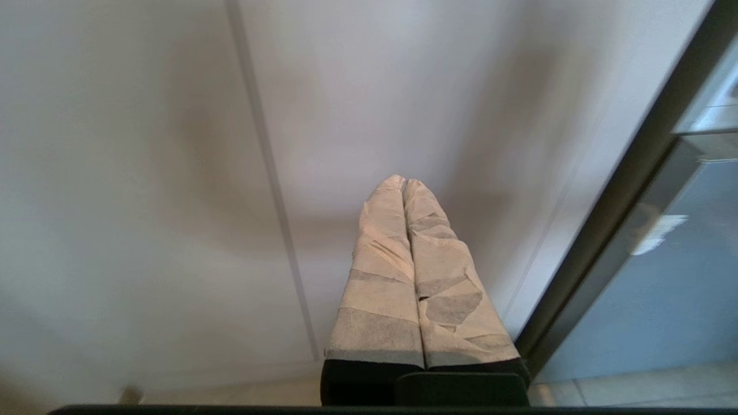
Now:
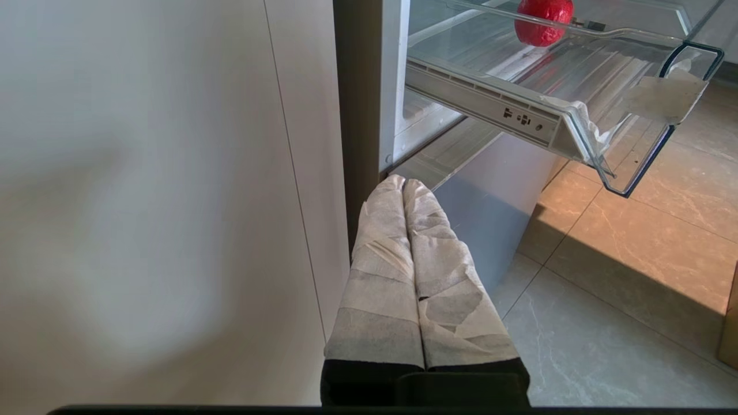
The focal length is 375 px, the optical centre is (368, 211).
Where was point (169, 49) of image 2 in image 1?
out of view
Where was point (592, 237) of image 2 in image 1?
out of view
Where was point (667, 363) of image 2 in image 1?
out of view
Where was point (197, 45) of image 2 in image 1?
out of view
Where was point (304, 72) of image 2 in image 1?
[559, 18]
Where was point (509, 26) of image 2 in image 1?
out of view
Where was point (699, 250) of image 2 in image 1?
out of view
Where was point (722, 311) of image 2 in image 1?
out of view
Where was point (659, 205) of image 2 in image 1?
out of view
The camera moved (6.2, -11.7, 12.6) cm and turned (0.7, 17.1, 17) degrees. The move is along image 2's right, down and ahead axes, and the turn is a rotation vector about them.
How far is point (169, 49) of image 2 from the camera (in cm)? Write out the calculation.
In image 1: out of view, so can't triangulate
Depth ≈ 21.0 cm
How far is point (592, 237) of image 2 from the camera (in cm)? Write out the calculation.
In image 1: out of view, so can't triangulate
Depth ≈ 134.7 cm
